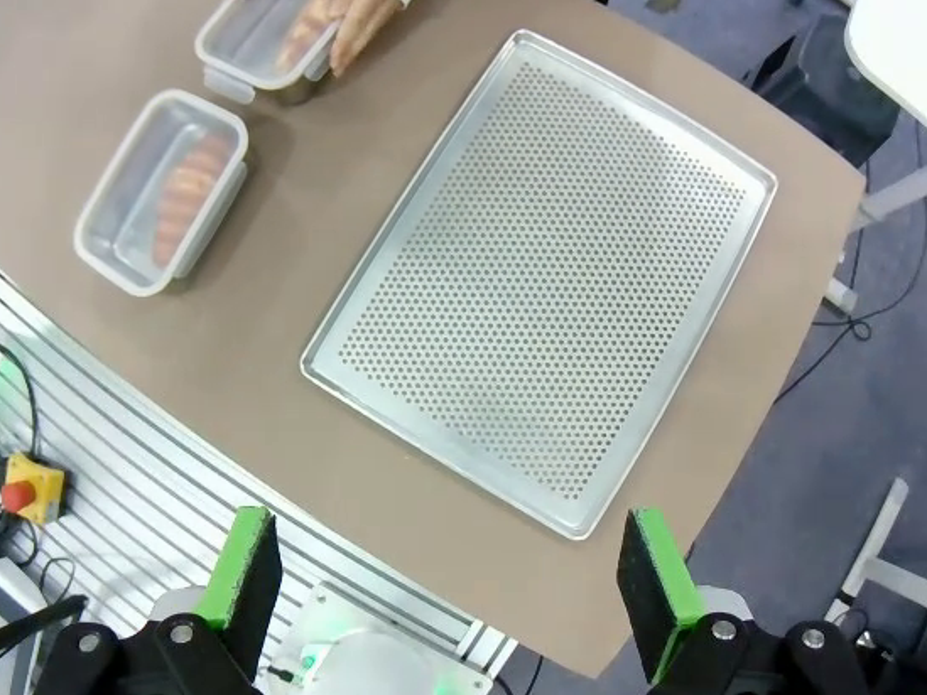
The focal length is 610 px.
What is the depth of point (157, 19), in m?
0.602
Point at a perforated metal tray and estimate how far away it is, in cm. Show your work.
Location: (520, 319)
Endpoints: (405, 192), (687, 365)
Apparent span = √((687 − 405)² + (365 − 192)²) = 331 px
Real span ≈ 30.9 cm
Depth = focal length × real span ÷ apparent span = 610 × 30.9 ÷ 331 = 56.9 cm
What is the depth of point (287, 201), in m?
0.574
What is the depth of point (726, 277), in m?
0.537
